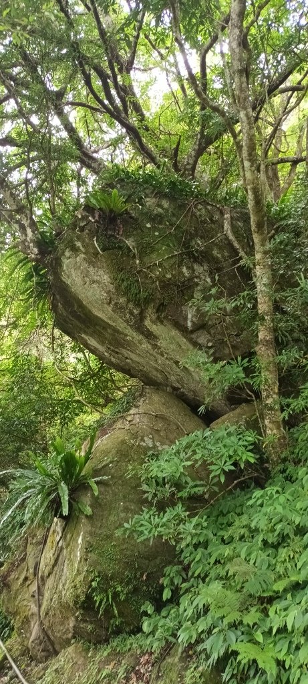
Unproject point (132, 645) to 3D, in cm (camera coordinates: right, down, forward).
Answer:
(-17, 240, 303)

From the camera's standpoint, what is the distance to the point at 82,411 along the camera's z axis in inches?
245

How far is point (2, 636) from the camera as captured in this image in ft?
13.7

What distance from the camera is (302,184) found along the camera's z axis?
421 cm

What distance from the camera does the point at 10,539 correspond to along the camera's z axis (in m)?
4.35

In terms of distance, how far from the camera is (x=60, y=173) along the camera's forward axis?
5.49 metres

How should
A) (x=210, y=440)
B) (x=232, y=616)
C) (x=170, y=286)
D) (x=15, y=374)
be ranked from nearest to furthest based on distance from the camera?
(x=232, y=616) → (x=210, y=440) → (x=170, y=286) → (x=15, y=374)

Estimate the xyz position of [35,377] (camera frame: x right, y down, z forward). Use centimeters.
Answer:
(-192, 58, 622)

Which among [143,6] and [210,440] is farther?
[143,6]

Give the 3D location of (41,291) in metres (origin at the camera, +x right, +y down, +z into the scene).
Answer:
(-1.56, -0.70, 5.29)

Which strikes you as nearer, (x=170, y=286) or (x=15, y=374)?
(x=170, y=286)

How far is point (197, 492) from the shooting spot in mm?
3299

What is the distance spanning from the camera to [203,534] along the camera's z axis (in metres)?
2.93

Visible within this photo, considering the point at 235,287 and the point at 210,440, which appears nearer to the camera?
the point at 210,440

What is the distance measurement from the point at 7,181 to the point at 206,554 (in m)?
4.92

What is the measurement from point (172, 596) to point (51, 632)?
1.27 metres

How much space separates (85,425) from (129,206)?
123 inches

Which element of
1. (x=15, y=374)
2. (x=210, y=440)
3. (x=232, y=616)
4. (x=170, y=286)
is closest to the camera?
(x=232, y=616)

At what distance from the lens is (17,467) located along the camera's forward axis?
599 centimetres

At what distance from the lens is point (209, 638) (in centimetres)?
216

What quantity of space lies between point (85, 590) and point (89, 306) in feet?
9.43

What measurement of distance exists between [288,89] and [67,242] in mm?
3543

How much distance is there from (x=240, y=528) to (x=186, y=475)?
65 centimetres
